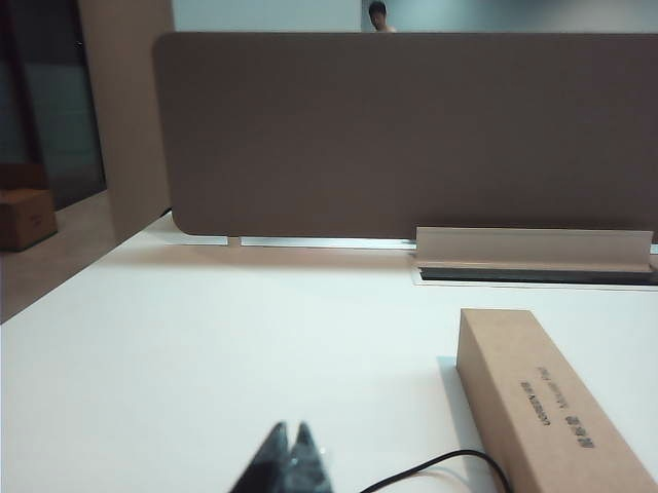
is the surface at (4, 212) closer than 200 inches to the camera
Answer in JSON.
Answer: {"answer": true}
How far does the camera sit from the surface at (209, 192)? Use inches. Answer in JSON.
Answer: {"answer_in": 30.8}
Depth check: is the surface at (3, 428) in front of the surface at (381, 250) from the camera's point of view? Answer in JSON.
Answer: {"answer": true}
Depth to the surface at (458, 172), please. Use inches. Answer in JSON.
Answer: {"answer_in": 29.2}
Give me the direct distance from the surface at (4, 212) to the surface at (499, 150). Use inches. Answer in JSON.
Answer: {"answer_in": 129.1}
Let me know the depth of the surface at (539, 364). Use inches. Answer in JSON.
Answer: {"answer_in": 14.3}
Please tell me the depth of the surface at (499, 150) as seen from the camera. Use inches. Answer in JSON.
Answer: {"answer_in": 28.5}
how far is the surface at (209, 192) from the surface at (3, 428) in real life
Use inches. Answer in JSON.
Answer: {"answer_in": 18.4}
